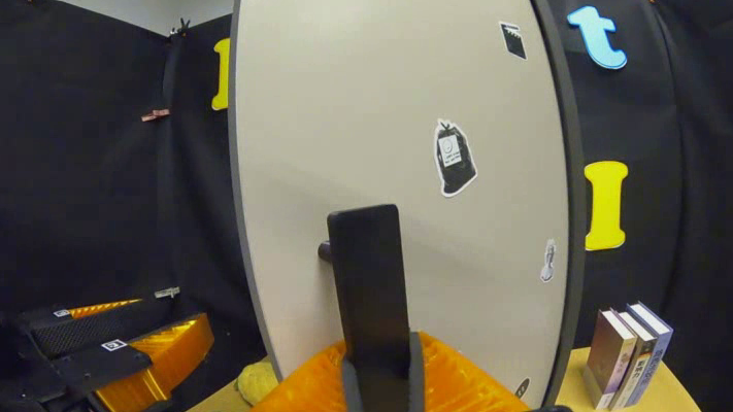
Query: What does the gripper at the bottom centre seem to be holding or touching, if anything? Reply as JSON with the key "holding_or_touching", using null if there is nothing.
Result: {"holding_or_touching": "black upright bar"}
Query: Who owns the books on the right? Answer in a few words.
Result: Can't tell from the photo
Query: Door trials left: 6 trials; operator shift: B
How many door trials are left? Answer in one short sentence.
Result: There are 6 door trials left.
Query: What depth does the camera see the point at 311,22 at in millimeters? A rough figure will do. Answer in a sentence.
Result: The range from the camera to the point at 311,22 is 146 millimetres.
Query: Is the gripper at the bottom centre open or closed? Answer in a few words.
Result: Mostly closed
